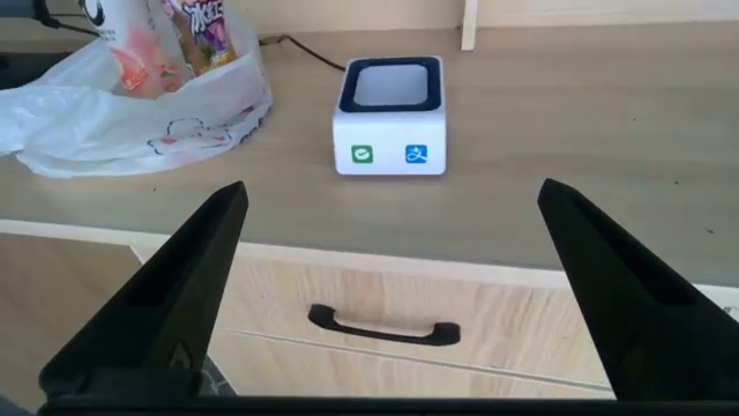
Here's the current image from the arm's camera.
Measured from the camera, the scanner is 329 mm away.
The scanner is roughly 96 mm across.
